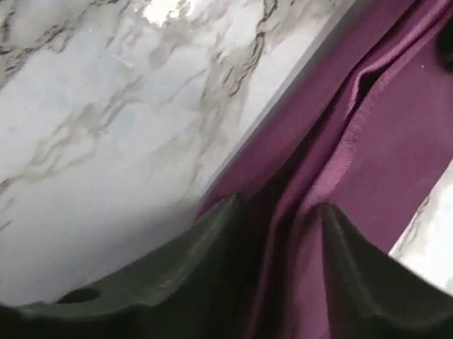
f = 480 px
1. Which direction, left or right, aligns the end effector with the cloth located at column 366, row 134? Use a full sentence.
The cloth located at column 366, row 134 lies to the gripper's right.
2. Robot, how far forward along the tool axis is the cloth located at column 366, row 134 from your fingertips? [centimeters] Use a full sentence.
In the gripper's forward direction, the gap from the tips to the cloth located at column 366, row 134 measures 3.3 cm.
